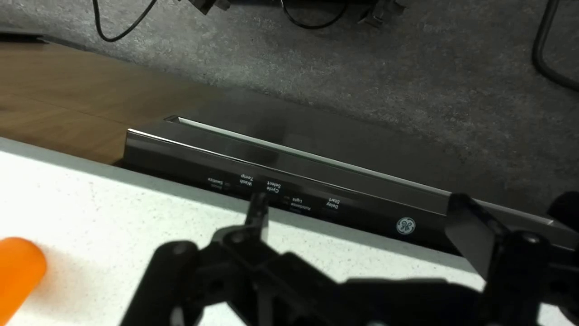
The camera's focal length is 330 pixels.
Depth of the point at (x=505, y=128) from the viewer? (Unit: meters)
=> 1.145 m.
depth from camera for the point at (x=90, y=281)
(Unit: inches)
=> 13.0 in.
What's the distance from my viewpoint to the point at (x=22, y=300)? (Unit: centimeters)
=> 29.8 cm.
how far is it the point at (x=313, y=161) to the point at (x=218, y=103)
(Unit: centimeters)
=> 28.7 cm.
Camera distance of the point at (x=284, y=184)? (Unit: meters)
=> 0.329 m.
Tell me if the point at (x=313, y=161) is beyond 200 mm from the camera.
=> Yes.
